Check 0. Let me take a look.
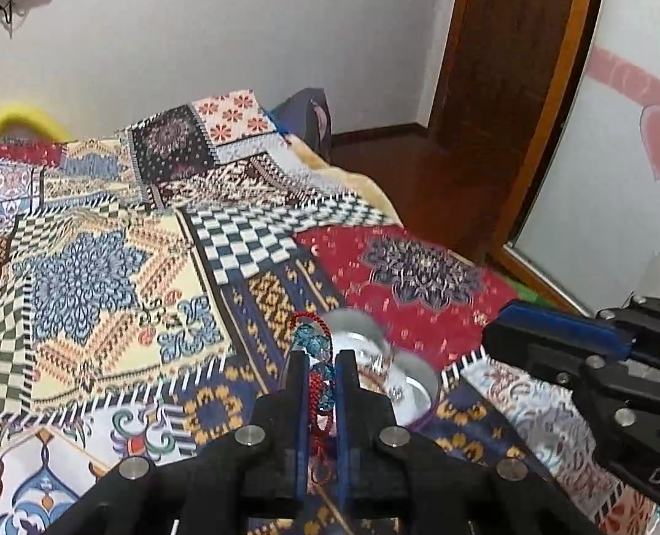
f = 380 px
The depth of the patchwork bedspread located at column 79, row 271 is 0.287 meters.
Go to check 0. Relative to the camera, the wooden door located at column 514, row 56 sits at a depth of 1.447 meters.
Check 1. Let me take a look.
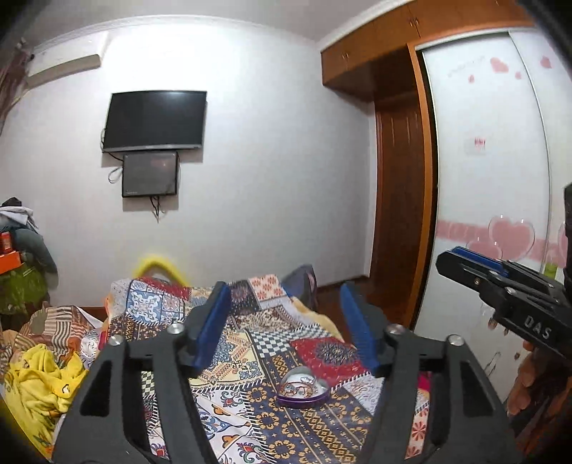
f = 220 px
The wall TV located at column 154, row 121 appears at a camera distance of 1.129 meters.
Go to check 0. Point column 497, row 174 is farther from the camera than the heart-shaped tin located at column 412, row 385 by 1.552 meters.
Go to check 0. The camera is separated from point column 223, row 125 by 0.657 meters.
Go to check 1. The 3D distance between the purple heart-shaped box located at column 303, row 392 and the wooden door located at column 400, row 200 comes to 1.961 meters.
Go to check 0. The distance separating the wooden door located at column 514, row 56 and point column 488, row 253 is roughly 1.009 meters.
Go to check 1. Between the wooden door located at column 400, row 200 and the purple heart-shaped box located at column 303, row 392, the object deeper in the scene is the wooden door.
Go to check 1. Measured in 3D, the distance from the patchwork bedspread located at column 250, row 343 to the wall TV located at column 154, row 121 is 1.416 meters.
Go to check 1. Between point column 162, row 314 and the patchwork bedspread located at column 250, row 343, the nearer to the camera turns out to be the patchwork bedspread located at column 250, row 343.
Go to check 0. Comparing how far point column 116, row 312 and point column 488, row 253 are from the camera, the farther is point column 488, row 253.
